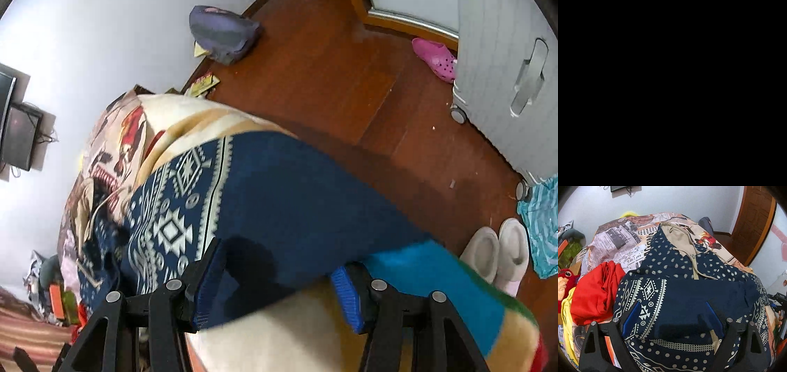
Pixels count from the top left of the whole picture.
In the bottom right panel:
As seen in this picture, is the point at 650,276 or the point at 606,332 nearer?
the point at 606,332

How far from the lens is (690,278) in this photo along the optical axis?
233mm

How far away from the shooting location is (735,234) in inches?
56.15

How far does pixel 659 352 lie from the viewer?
11.8 centimetres

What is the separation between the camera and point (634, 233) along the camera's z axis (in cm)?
42.0

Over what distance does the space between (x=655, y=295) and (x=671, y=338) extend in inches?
4.01

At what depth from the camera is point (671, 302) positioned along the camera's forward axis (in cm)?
19.0

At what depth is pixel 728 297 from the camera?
20.7 centimetres

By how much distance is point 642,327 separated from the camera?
154 mm

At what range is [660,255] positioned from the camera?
0.26m

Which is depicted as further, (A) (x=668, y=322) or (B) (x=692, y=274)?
(B) (x=692, y=274)

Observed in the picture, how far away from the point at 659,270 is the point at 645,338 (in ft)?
0.56

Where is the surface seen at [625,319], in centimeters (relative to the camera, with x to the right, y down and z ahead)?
(-4.7, 4.1, 7.2)

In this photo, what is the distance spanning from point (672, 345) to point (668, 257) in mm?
221

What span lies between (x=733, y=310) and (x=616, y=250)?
0.53 m

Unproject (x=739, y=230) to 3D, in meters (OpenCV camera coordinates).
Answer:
(1.441, -1.022, 1.270)

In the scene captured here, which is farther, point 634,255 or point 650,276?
point 634,255
